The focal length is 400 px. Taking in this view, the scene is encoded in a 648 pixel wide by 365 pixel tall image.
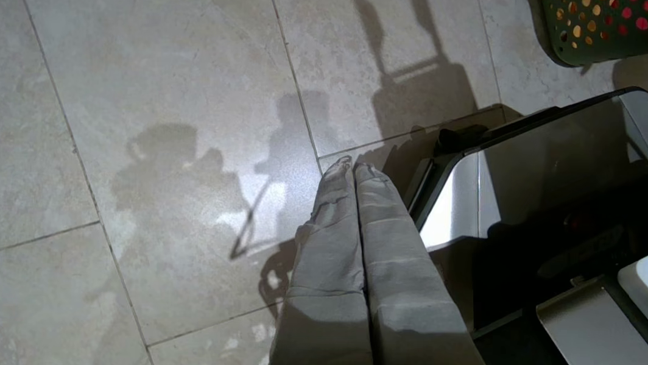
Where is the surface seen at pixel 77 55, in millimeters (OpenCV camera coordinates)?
(-369, -190, 588)

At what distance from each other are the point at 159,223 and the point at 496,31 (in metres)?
0.66

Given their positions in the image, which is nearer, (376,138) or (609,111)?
(609,111)

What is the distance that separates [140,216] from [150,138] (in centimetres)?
12.2

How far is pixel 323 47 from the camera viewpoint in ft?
2.15

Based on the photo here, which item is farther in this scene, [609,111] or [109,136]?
[109,136]

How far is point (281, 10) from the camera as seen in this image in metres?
0.64

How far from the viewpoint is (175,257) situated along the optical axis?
0.62m

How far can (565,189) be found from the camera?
459 millimetres

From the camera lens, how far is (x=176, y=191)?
2.034ft

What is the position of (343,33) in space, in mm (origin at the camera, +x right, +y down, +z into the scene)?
(30, -244, 660)

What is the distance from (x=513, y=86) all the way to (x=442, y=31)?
16.1 centimetres

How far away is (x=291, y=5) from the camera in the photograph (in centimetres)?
64.4

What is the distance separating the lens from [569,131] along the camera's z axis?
1.473 ft

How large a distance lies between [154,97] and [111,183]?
0.485 ft

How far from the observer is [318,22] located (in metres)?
0.65

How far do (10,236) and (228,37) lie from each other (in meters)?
0.45

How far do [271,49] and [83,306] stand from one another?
50.4 centimetres

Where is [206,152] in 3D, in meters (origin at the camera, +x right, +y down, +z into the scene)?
(-0.188, -0.048, 0.627)

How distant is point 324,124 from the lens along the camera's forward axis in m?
0.66
